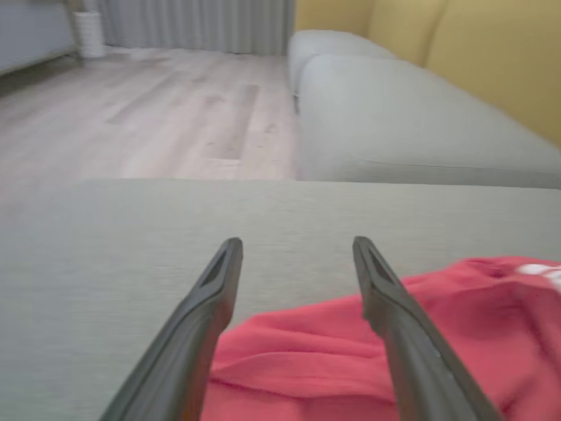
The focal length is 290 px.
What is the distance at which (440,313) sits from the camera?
18.7cm

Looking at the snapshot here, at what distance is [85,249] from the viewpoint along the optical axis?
27.0 centimetres

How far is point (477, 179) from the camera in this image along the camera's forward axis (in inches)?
21.09

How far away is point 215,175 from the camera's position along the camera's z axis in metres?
1.102

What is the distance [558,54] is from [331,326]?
97.3 cm

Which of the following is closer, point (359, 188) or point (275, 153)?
point (359, 188)

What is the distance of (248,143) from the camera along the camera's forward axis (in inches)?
53.50

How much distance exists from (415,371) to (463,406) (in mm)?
11

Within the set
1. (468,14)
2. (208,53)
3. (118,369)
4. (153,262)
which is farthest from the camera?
(208,53)

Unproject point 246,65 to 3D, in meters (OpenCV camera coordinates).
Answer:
(-0.311, -1.353, 2.728)

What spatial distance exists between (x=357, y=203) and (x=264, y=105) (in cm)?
161.1

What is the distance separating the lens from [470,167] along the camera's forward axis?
53.0 centimetres

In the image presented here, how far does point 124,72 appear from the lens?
232.5 centimetres

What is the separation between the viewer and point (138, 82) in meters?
2.084

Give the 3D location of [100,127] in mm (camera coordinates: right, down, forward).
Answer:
(-875, -404, 1430)

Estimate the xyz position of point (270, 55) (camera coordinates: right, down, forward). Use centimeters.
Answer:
(-10.7, -174.3, 327.6)

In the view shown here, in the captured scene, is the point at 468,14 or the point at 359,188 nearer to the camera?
the point at 359,188

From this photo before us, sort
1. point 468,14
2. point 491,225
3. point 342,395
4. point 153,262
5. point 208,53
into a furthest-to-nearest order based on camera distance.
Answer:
point 208,53
point 468,14
point 491,225
point 153,262
point 342,395

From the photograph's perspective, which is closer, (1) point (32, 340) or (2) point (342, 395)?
(2) point (342, 395)

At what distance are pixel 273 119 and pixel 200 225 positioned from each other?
1.413 meters

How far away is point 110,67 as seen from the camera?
242.2cm

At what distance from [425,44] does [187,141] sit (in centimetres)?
126.4

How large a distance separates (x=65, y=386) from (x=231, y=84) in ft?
7.388
